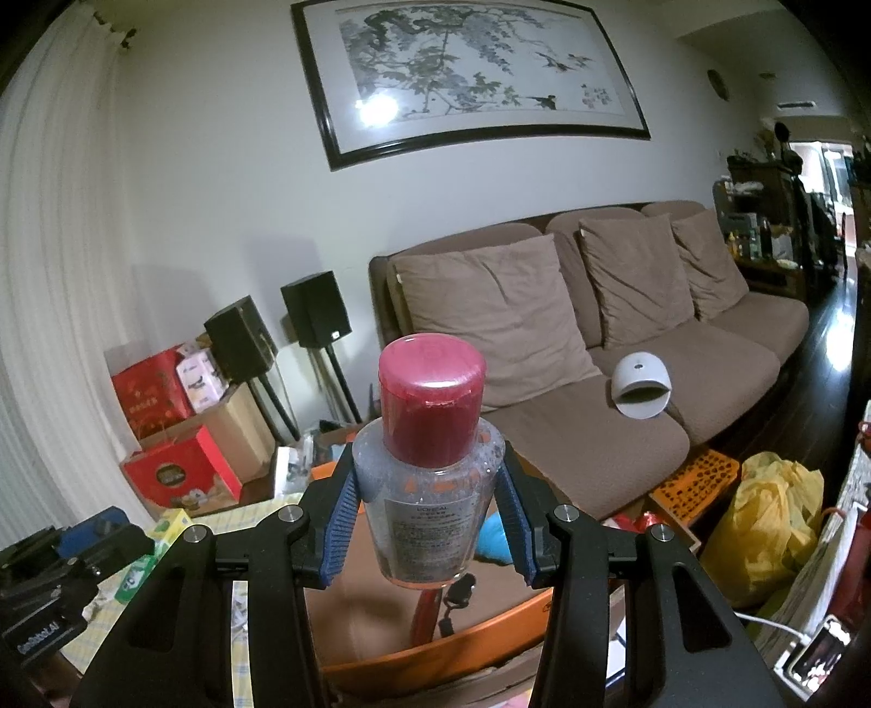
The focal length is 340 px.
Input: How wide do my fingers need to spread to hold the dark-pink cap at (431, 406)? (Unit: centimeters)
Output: 2.4
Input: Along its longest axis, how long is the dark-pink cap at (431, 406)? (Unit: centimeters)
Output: 3.5
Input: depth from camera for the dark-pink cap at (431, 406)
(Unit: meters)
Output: 0.073
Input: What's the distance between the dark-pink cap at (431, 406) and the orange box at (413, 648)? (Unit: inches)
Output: 7.8
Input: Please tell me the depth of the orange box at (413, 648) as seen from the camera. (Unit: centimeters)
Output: 16.0
